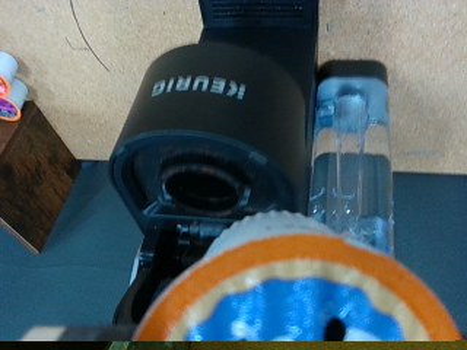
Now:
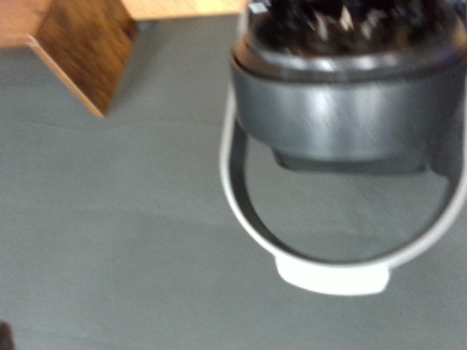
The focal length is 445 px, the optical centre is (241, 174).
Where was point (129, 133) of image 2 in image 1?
[61, 273]
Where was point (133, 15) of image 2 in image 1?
[76, 157]
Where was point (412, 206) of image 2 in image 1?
out of view
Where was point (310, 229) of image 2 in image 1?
out of view
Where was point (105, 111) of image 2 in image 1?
[42, 247]
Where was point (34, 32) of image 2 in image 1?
out of view
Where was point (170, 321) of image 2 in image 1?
out of view
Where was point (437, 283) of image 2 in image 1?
out of view
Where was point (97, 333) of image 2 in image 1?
out of view
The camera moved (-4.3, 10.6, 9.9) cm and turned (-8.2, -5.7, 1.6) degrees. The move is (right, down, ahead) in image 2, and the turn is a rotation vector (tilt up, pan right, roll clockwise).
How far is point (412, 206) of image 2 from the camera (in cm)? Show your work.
In image 1: out of view, so can't triangulate
Depth by eye ≈ 44.6 cm
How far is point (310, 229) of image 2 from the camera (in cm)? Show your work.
In image 1: out of view, so can't triangulate
Depth by eye ≈ 45.6 cm
